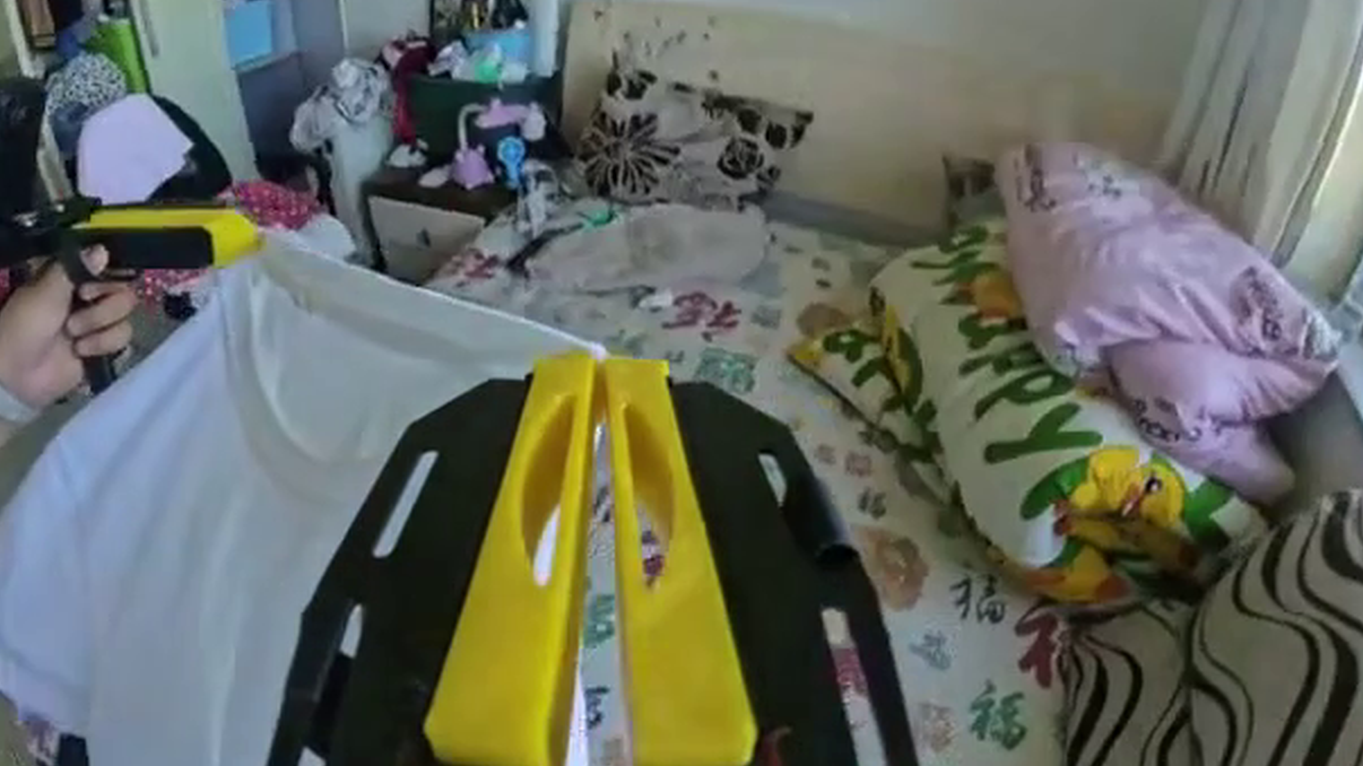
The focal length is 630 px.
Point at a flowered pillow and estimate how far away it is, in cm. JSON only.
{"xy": [645, 136], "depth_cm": 160.9}
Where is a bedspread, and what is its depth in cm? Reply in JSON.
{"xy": [977, 656], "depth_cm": 75.5}
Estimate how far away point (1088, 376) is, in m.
0.761
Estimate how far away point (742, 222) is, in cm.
155.6
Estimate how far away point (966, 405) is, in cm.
89.7
